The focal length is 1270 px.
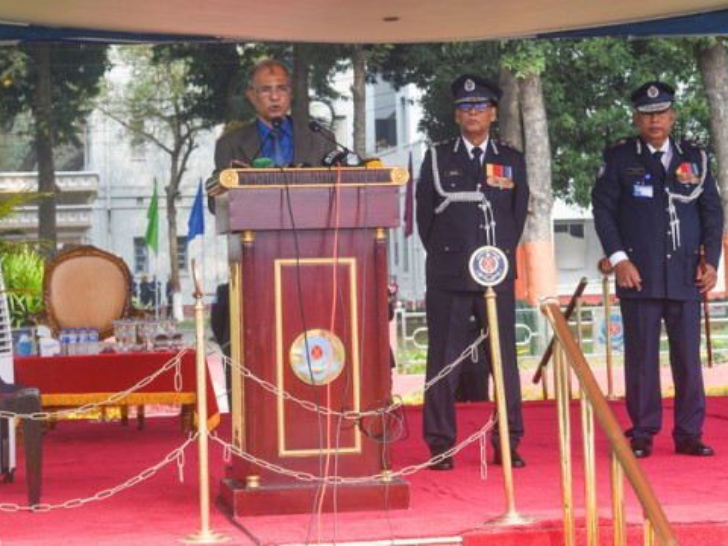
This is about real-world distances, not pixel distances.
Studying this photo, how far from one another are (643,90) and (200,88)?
14.0 m

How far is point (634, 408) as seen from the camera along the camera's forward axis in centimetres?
605

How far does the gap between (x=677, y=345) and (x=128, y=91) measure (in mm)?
15472

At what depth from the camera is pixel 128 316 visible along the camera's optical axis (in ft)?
26.8

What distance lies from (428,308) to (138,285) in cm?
1774

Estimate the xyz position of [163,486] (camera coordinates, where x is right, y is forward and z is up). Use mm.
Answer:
(-877, 5528, -930)

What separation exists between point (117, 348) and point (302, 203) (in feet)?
9.21

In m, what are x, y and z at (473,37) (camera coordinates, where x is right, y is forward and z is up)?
(0.71, 8.15, 1.51)

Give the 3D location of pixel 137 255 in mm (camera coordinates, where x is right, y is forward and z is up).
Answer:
(-3918, 21890, 301)

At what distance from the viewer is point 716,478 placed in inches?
208

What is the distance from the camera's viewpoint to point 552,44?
63.3 feet

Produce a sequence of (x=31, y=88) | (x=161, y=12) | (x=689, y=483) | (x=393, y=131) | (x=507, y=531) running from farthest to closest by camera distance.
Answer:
(x=393, y=131), (x=31, y=88), (x=161, y=12), (x=689, y=483), (x=507, y=531)

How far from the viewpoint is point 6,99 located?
60.5 feet

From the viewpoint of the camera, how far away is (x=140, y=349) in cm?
706

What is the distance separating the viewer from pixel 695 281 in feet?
19.8

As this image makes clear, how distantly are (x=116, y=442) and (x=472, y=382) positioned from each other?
222 cm

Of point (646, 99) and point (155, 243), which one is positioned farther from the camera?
point (155, 243)

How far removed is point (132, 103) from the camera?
2030 centimetres

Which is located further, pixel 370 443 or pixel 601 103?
pixel 601 103

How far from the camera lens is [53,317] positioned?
26.7 feet

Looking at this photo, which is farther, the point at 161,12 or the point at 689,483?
the point at 161,12

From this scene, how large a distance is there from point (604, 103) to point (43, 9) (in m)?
14.2

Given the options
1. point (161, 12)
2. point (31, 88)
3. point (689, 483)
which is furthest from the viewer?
point (31, 88)
